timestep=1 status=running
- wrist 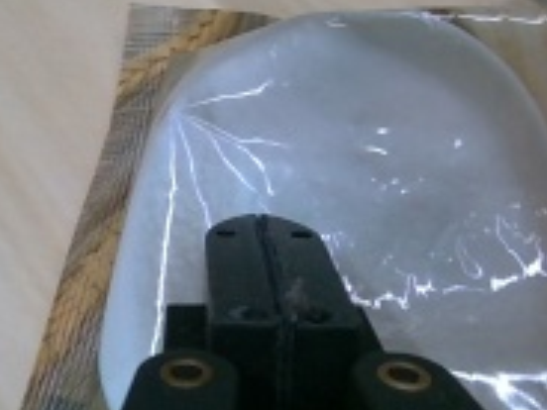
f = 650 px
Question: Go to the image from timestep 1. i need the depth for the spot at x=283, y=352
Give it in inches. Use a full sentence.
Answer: The photo places the spot at x=283, y=352 at a depth of 3.0 inches.

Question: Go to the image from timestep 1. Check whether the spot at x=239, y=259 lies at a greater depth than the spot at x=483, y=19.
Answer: no

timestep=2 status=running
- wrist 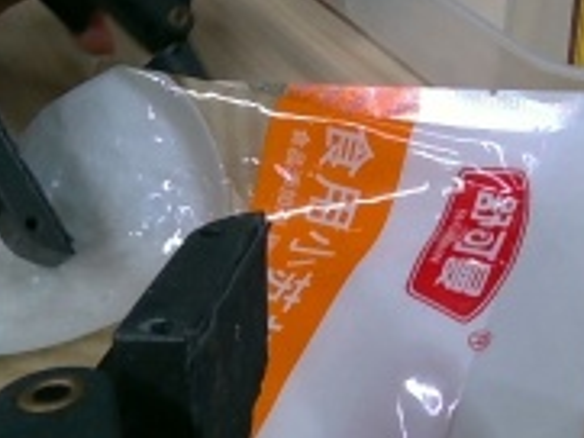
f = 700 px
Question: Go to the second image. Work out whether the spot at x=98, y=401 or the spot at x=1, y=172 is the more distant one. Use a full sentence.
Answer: Between the spot at x=98, y=401 and the spot at x=1, y=172, the more distant from the lens is the spot at x=1, y=172.

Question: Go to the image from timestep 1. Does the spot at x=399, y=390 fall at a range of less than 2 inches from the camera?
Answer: no

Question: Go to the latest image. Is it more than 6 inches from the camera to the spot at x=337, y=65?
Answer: yes

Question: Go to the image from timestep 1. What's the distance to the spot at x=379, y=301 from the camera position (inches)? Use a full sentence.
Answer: Looking through the camera, the spot at x=379, y=301 is about 4.8 inches away.

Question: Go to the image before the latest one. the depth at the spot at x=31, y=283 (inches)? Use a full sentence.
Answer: Measured from the camera, the spot at x=31, y=283 is 5.4 inches away.

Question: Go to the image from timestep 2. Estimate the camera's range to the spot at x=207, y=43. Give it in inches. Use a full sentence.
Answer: The distance between the camera and the spot at x=207, y=43 comes out to 10.8 inches.

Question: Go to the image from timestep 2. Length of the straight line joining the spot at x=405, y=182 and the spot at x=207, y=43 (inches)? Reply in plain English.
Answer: Straight-line distance, the spot at x=405, y=182 to the spot at x=207, y=43: 5.2 inches.

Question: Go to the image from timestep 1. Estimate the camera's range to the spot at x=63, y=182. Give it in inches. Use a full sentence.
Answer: The distance from the camera to the spot at x=63, y=182 is 5.7 inches.

